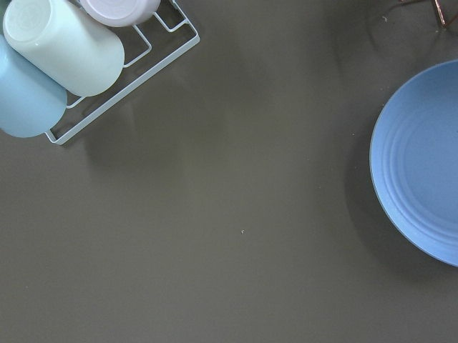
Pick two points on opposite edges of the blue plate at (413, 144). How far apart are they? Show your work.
Real size ~ 17.9 cm
Edge pixels: (413, 77), (413, 244)
Size in the image = 244 - 77 = 167 px
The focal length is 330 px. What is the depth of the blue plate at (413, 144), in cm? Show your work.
Distance from the camera = focal length * real size / size in the image = 330 * 17.9 / 167 = 35.4 cm
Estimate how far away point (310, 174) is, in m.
0.389
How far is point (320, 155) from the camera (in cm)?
39.0
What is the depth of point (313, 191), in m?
0.387
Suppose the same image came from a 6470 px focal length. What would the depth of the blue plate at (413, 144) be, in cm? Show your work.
Distance from the camera = focal length * real size / size in the image = 6470 * 17.9 / 167 = 693.5 cm
